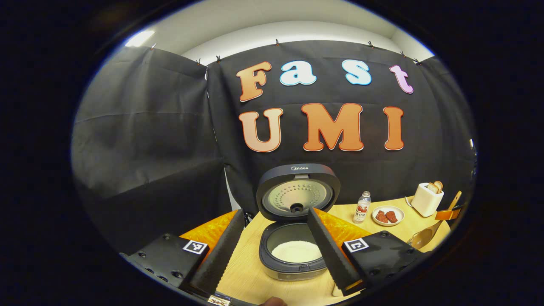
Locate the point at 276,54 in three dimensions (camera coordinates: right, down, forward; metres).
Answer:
(0.029, -0.815, 0.724)

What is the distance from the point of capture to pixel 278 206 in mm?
401

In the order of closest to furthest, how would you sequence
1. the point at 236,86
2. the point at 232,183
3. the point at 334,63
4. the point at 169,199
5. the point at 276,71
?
the point at 169,199, the point at 334,63, the point at 276,71, the point at 236,86, the point at 232,183

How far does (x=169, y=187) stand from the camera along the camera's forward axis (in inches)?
21.61

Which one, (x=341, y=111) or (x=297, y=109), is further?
(x=297, y=109)

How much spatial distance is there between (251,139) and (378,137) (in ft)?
2.73

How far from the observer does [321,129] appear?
73.9 centimetres

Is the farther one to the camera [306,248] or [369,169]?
[369,169]

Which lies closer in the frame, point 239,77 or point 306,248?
point 306,248

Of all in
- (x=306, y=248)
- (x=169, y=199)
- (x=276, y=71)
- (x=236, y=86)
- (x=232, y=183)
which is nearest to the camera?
(x=306, y=248)

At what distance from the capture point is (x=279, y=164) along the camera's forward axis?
90.9 cm

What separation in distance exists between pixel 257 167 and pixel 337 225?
92.6cm

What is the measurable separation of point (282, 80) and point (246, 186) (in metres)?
0.99

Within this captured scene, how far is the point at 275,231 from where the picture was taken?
1.221 feet

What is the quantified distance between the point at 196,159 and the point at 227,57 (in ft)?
3.33

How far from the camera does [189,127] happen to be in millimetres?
770

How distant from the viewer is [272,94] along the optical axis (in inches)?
32.04

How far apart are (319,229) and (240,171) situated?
40.94 inches

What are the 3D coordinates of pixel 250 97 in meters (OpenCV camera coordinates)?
(-0.157, -0.454, 0.868)

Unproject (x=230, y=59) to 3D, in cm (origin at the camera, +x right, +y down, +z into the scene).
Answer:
(-36.2, -92.2, 85.1)

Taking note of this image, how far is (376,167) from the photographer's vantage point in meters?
0.62

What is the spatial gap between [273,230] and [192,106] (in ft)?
3.23

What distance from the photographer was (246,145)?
101.4cm
